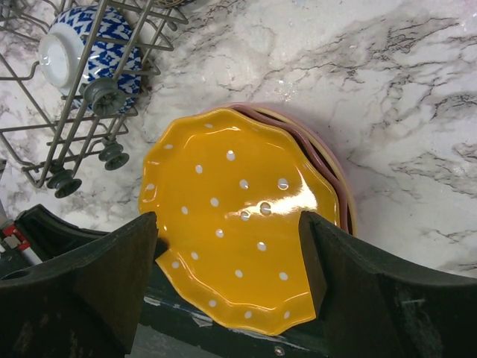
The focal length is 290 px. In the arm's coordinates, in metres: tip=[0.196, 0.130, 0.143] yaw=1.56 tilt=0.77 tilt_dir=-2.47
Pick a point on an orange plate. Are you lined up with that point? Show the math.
Orange plate: at (229, 180)
Spot straight below the gripper: (291, 178)
Gap right in the picture ≈ -0.056 m
Gap up in the picture ≈ -0.011 m
Picture right, in the arm's axes = (cos(yaw), sin(yaw)) = (cos(1.56), sin(1.56)) = (0.011, 1.000)
Picture up, in the arm's axes = (-sin(yaw), cos(yaw)) = (-1.000, 0.011)
Move = gap right · picture right + gap up · picture up = -0.056 · (0.011, 1.000) + (-0.011) · (-1.000, 0.011) = (0.010, -0.056) m
New position = tip + move = (0.196, 0.130) + (0.010, -0.056) = (0.206, 0.074) m
Distance to move = √(0.010² + (-0.056)²) = 0.057 m
Lined up (within 0.02 m)? 0.057 ≥ 0.02, so no
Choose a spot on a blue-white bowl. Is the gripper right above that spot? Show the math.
Blue-white bowl: at (62, 46)
Spot straight below the gripper: (291, 178)
Gap right in the picture ≈ -0.215 m
Gap up in the picture ≈ 0.105 m
Picture right, in the arm's axes = (cos(yaw), sin(yaw)) = (cos(1.56), sin(1.56)) = (0.011, 1.000)
Picture up, in the arm's axes = (-sin(yaw), cos(yaw)) = (-1.000, 0.011)
Move = gap right · picture right + gap up · picture up = -0.215 · (0.011, 1.000) + 0.105 · (-1.000, 0.011) = (-0.107, -0.214) m
New position = tip + move = (0.196, 0.130) + (-0.107, -0.214) = (0.089, -0.084) m
Distance to move = √((-0.107)² + (-0.214)²) = 0.239 m
Lined up (within 0.02 m)? 0.239 ≥ 0.02, so no
